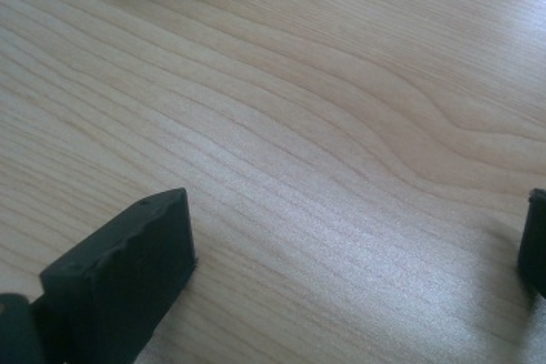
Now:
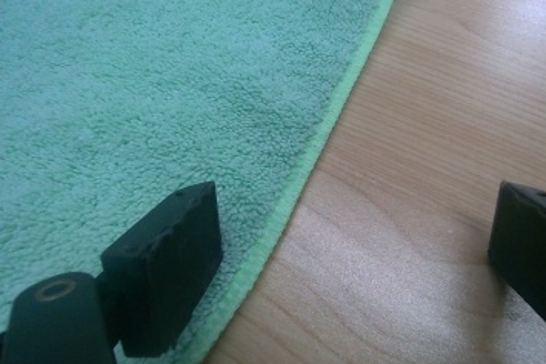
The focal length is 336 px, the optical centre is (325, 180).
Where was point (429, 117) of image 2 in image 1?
[461, 23]
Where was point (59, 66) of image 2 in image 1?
out of view
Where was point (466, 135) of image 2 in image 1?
[493, 39]
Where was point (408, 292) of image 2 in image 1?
[440, 149]
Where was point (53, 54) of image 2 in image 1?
out of view
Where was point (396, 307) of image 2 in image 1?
[429, 159]
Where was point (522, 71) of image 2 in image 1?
out of view
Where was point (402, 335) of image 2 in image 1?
[434, 178]
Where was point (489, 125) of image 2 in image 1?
[514, 31]
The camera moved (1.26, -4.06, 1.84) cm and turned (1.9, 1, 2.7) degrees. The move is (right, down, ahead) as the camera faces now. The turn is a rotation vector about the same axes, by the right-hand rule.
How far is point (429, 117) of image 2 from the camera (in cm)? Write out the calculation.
In image 1: (461, 23)
Lens distortion: small
Corrected for the turn = (461, 23) rotated by (-1.9, -1, -2.7) degrees = (445, 31)
Disparity in y = 31 - 117 = -86 px
Pixels from centre = 31 - 180 = -149 px
Depth = (focal length × move down - pixels from centre × move ahead) / disparity = (336 × (-4.06) - (-149) × 1.84) / (-86) = (-1364.16 - (-274.16)) / (-86) = -1090 / (-86) = 12.7 cm
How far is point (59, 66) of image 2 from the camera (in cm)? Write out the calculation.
In image 1: out of view, so can't triangulate
Depth ≈ 12.7 cm
